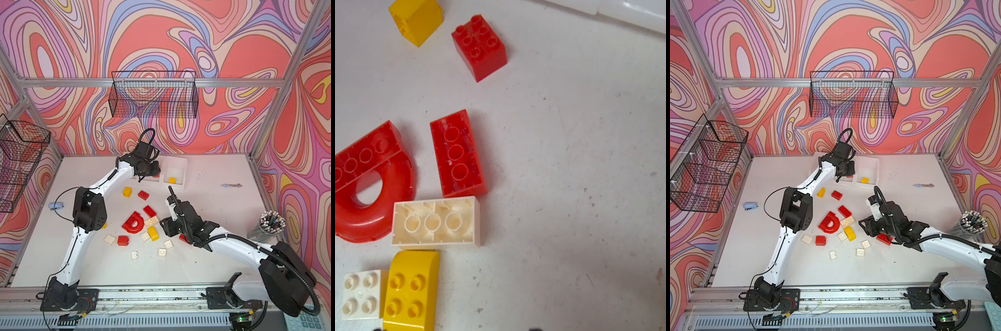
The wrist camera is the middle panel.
Estimate the true distance between the white table at column 622, row 162 and the point at column 374, row 201. In inches, please.
Answer: About 8.0 in
does the point at column 479, row 25 sit closer to the lens than the white table at column 622, row 162 does
Answer yes or no.
Answer: No
Which is the more faraway one, the point at column 605, row 53 or the point at column 435, row 220?
Answer: The point at column 605, row 53
How far away does the point at column 348, row 305 sit from the point where this was shot, in inches?
Answer: About 6.9 in
Checking: how far is the point at column 374, row 201 from my camera right now, in inches?
Answer: About 8.9 in
What's the camera's distance to the point at column 458, row 295, in inches?
Answer: About 7.3 in
